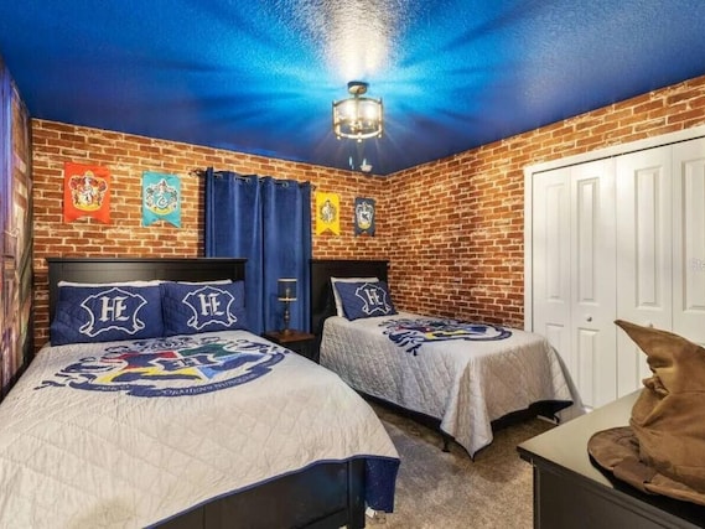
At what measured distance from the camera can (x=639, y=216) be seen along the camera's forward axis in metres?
2.50

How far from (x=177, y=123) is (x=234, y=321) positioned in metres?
1.53

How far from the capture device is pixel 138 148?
10.6 feet

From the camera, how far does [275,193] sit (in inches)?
149

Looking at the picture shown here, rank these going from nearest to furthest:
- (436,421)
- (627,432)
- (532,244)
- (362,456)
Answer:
1. (627,432)
2. (362,456)
3. (436,421)
4. (532,244)

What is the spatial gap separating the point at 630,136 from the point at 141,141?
11.8ft

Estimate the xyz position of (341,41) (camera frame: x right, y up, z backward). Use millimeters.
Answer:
(-53, 1069, -1888)

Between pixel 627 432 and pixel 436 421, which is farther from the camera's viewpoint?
pixel 436 421

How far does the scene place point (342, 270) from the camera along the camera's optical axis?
13.6 ft

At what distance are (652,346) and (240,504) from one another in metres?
1.44

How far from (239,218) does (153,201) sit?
2.34 feet

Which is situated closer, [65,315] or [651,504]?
[651,504]

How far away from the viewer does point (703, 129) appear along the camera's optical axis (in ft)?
7.32

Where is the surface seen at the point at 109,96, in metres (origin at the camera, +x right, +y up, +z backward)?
(-1.51, 1.05, -2.46)

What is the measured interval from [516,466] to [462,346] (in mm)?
738

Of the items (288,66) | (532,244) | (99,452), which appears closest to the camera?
(99,452)

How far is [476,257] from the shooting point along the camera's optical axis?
3.58 m

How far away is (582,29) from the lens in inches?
70.8

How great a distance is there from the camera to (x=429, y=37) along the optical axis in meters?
1.85

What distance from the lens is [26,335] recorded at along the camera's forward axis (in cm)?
263

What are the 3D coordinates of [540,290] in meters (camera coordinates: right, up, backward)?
(1.48, -0.20, -3.08)

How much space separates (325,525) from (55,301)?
2429mm

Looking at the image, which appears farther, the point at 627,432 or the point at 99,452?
the point at 99,452
